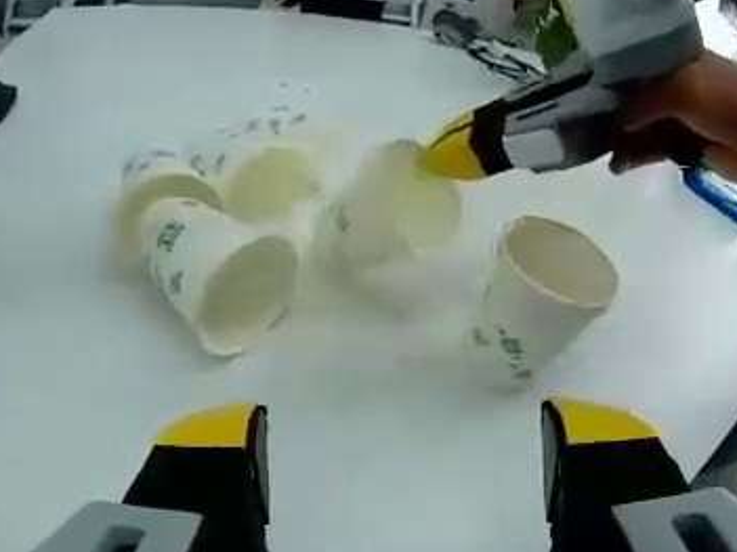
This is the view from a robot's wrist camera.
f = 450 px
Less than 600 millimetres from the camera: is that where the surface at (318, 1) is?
No
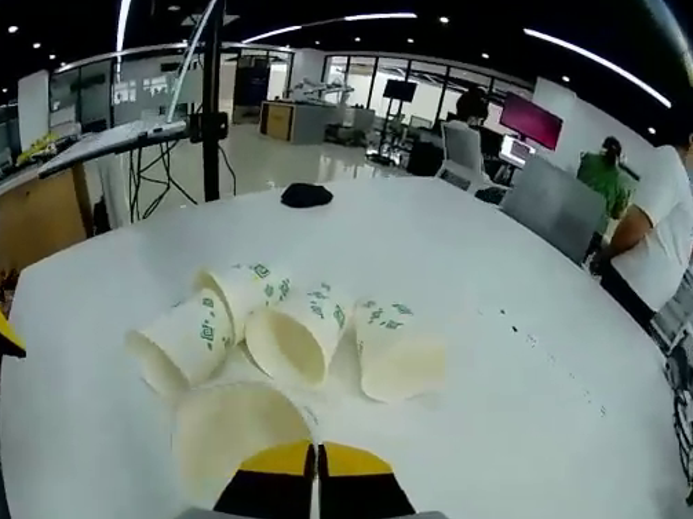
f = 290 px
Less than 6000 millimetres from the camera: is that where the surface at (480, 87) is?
Yes
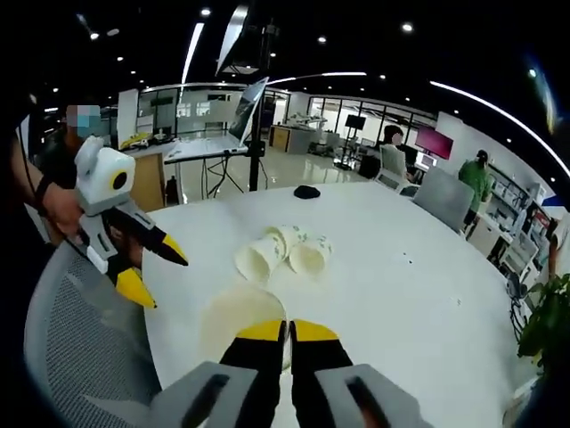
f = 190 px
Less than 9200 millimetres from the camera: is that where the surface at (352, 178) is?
Yes
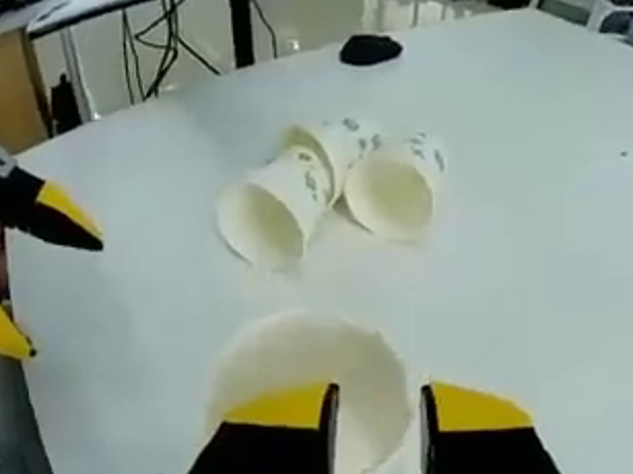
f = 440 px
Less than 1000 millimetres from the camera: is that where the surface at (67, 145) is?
Yes
